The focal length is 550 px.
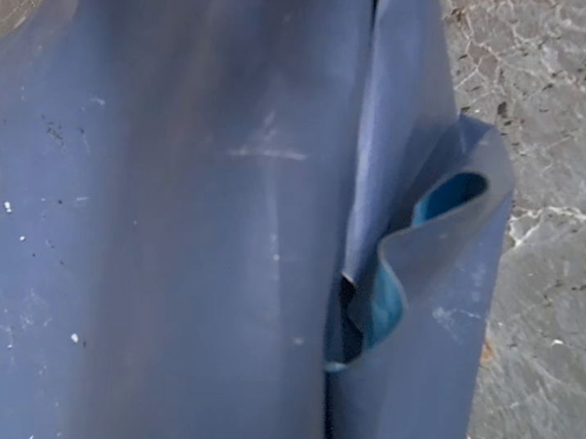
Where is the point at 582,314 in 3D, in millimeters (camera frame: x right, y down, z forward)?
(58, 19, 126)

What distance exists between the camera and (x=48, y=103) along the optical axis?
0.384ft

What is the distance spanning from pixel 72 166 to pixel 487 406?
0.336ft

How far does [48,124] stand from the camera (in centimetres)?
11.6

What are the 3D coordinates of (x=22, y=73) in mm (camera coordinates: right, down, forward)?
(-66, -33, 124)

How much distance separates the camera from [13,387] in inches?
3.97

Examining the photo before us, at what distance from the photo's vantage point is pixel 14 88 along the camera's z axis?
124 millimetres

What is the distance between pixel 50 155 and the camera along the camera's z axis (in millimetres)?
114

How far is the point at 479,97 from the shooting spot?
0.147 m

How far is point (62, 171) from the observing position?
4.37 inches

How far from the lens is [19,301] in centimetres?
10.8

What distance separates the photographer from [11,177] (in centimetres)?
11.8

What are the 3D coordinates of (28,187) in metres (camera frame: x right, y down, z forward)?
(-0.060, -0.007, 0.115)
